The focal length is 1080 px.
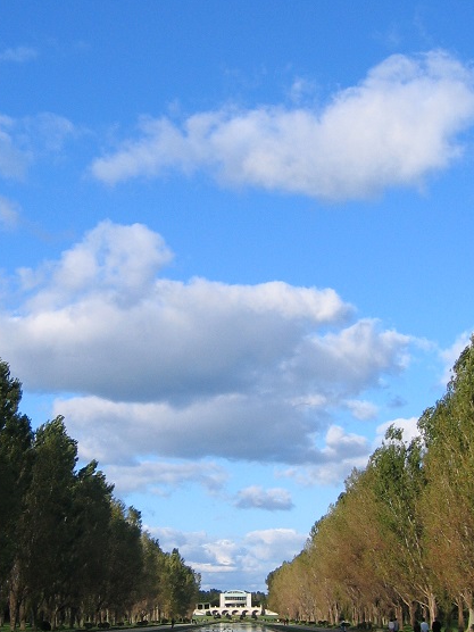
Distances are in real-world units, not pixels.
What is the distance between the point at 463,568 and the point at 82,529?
2954 cm

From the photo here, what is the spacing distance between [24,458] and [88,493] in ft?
54.6

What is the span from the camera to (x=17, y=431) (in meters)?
61.3

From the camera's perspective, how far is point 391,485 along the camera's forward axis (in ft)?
222

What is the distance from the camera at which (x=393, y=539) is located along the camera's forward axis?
6601 cm

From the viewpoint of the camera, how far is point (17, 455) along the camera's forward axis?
60.1 metres

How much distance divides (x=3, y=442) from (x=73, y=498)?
12025 mm

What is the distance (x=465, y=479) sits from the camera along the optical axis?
168 ft

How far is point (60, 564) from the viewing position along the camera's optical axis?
6614 centimetres

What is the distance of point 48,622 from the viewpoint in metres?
74.0

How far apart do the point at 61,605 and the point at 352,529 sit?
2100 centimetres

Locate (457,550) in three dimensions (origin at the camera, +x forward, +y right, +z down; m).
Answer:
(52.71, 10.71, 11.42)

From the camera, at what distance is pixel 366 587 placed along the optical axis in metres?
77.9

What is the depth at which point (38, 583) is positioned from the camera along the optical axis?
211ft

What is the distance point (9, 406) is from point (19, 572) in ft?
34.6

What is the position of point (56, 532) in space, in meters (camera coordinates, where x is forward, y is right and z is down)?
(64.91, -10.94, 13.12)

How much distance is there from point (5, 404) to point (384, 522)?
24.3m

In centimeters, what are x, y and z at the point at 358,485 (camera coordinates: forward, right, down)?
(7780, 872, 1222)
